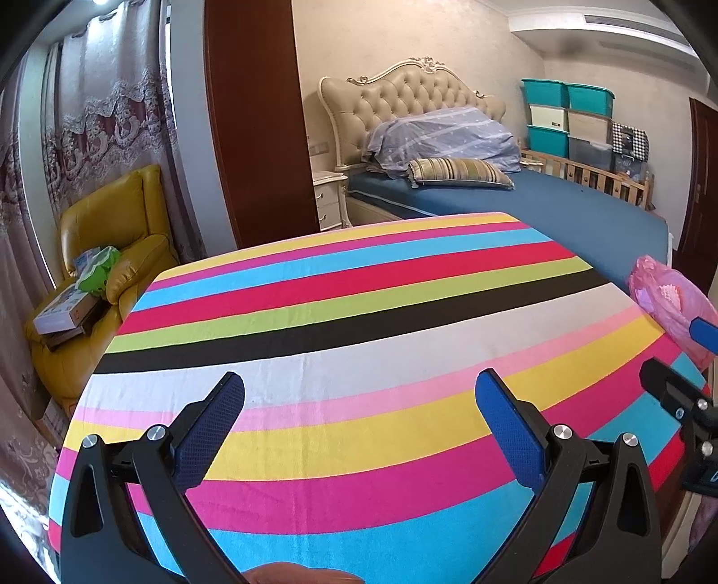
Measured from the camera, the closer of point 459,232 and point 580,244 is point 459,232.
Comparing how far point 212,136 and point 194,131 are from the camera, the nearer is point 212,136.
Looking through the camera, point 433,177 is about 50.0 inches away.
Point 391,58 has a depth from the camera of 64.1 inches.
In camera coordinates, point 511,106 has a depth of 91.7 inches.
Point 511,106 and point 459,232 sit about 126.8 inches from each other.
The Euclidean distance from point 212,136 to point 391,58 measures 76.3 inches.
